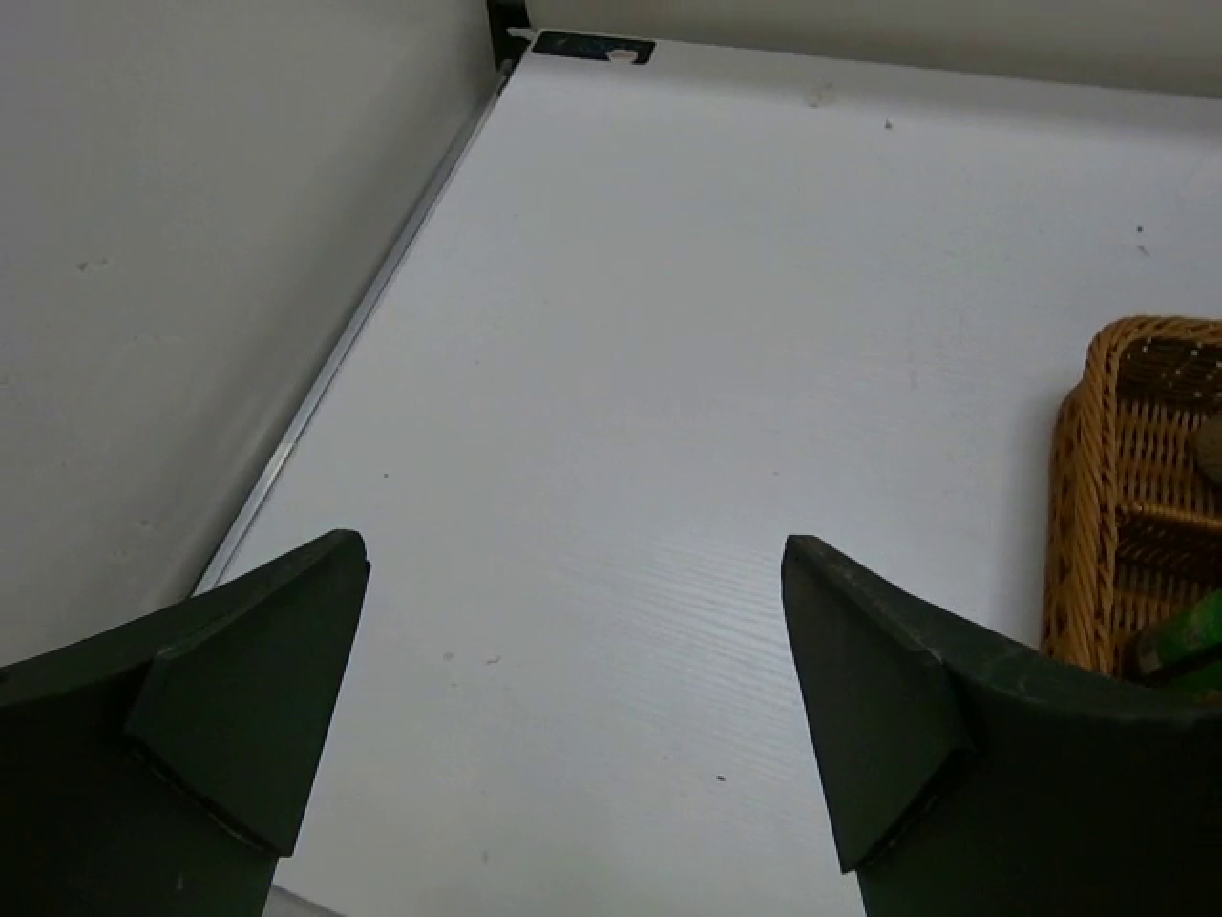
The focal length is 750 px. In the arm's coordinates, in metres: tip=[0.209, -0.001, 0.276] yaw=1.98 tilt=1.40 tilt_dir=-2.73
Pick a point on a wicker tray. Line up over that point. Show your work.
Wicker tray: at (1135, 526)
Where the gripper would land: (619, 757)
Error right in the picture ≈ 0.261 m
Error up in the picture ≈ 0.096 m
Picture right, in the arm's axes = (cos(yaw), sin(yaw)) = (cos(1.98), sin(1.98)) = (-0.398, 0.917)
Picture up, in the arm's axes = (-sin(yaw), cos(yaw)) = (-0.917, -0.398)
Move = error right · picture right + error up · picture up = 0.261 · (-0.398, 0.917) + 0.096 · (-0.917, -0.398) = (-0.192, 0.201) m
Goal = tip + move = (0.209, -0.001) + (-0.192, 0.201) = (0.017, 0.200) m
Distance to move = √((-0.192)² + 0.201²) = 0.278 m
Lined up already (within 0.02 m)? 0.278 ≥ 0.02, so no
